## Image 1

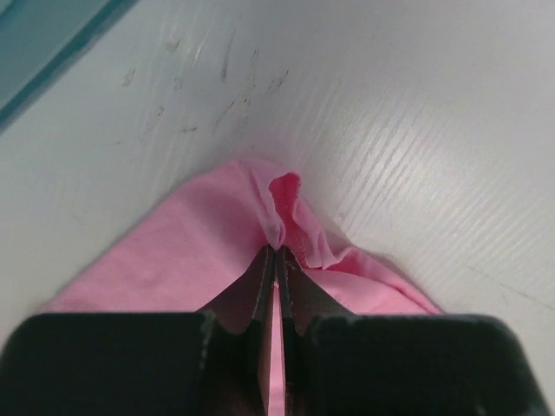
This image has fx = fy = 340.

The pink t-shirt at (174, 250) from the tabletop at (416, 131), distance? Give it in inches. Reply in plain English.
Somewhere around 4.5 in.
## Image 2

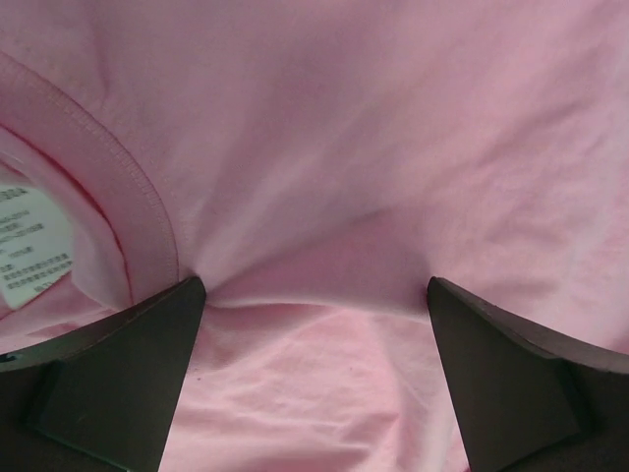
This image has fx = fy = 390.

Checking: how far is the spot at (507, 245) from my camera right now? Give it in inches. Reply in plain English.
Roughly 6.8 in from the viewpoint.
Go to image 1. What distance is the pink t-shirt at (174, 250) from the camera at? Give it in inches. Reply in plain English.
6.1 in or so.
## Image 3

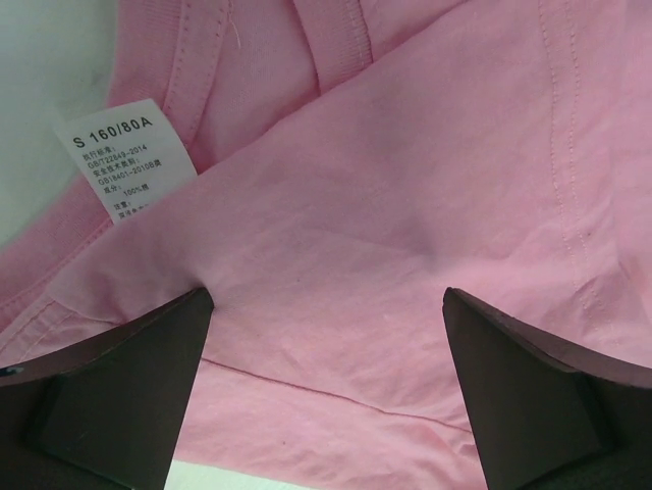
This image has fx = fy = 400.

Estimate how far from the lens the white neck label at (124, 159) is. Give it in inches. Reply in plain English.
It's about 4.4 in away.
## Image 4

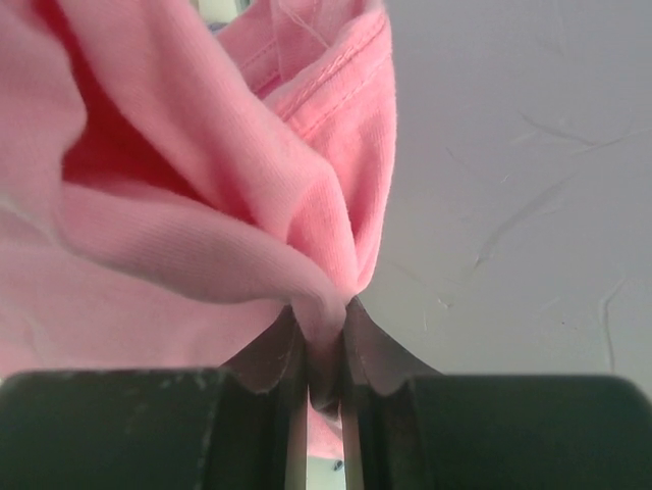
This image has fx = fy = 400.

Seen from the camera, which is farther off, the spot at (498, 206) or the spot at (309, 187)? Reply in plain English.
I think the spot at (498, 206).
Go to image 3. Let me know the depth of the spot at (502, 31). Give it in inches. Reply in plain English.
4.4 in, roughly.
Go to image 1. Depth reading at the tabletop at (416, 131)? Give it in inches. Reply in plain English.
It's about 5.0 in away.
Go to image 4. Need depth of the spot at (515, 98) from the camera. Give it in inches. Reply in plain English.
The spot at (515, 98) sits about 10.6 in away.
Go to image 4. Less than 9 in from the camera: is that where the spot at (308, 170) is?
Yes
